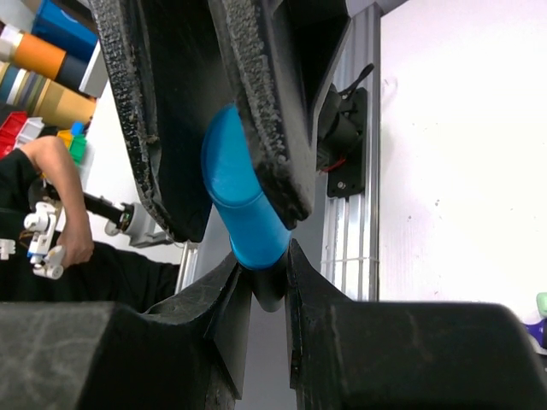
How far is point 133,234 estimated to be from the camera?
3.518 feet

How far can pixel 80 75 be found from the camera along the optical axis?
2258 mm

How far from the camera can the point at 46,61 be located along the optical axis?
207.7cm

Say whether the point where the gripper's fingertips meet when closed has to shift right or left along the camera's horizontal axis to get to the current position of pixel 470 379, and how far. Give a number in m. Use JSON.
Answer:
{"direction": "right", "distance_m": 0.022}

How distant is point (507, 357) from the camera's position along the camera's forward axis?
30mm

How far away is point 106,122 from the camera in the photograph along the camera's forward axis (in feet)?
7.307

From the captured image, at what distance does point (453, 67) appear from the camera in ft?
1.573

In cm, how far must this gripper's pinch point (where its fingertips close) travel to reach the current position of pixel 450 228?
33.9

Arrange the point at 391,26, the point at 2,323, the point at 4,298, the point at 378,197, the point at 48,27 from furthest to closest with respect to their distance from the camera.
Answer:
the point at 48,27 → the point at 4,298 → the point at 391,26 → the point at 378,197 → the point at 2,323

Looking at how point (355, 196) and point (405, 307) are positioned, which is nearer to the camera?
point (405, 307)

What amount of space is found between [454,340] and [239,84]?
0.042 metres

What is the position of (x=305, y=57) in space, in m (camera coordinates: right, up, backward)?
(0.006, 0.037, -0.085)

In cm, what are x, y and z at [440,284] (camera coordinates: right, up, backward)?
(19.2, -9.8, -39.9)

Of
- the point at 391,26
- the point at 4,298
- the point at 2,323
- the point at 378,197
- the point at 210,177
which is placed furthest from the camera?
the point at 4,298

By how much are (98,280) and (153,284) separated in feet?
0.498

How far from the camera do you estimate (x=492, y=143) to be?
40.6 cm

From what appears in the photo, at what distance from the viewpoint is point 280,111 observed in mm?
50

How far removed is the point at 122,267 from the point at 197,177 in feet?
3.589

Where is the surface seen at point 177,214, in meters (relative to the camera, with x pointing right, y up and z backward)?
(-0.018, -0.002, -0.057)

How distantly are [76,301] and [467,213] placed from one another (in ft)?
3.127

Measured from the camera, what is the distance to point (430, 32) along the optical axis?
0.531 metres

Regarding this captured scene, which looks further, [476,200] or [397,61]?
[397,61]

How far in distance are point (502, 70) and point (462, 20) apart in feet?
0.401

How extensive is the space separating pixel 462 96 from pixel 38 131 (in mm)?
2219

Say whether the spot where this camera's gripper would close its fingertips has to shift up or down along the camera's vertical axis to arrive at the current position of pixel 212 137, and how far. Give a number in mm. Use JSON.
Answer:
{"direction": "up", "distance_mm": 32}

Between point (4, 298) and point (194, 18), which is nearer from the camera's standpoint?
point (194, 18)

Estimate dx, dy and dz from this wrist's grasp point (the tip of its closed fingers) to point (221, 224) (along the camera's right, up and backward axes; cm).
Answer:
(-13.6, -3.2, -66.6)
